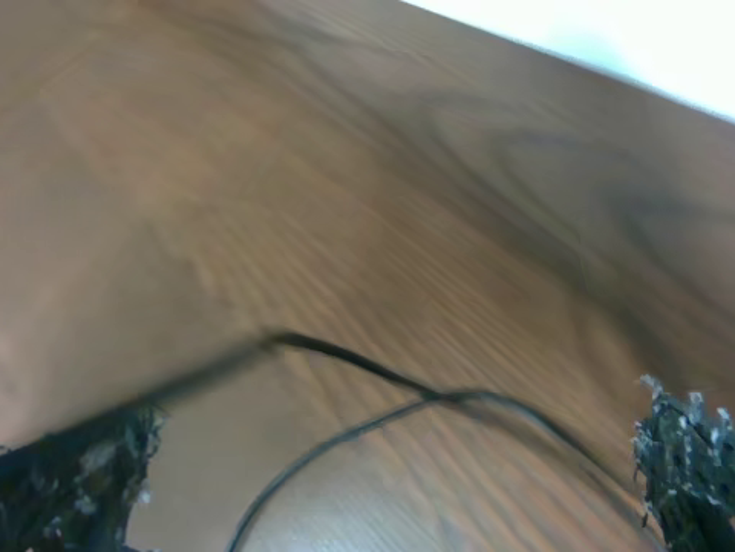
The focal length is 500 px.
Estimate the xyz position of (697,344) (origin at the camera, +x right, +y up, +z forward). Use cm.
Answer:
(19.7, -4.1, 29.0)

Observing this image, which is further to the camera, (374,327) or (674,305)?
(374,327)

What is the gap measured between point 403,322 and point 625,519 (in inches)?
6.91

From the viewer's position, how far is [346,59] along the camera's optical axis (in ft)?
1.68

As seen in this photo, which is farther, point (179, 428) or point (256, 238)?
point (256, 238)

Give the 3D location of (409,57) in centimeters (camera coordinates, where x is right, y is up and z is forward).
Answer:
(4.1, 21.3, 48.2)

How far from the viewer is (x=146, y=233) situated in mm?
480

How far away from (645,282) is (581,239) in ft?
0.17

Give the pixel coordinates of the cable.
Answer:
[351,433]

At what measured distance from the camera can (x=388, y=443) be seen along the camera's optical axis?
319mm

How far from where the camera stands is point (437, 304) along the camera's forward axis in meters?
0.35

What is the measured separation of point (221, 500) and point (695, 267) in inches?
13.65

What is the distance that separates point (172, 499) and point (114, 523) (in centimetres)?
29.9

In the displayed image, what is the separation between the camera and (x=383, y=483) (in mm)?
309

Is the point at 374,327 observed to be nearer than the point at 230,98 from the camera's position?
Yes

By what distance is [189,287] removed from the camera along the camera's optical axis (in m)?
0.43

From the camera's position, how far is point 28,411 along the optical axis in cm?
42.4

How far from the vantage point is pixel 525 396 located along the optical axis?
30.7 cm
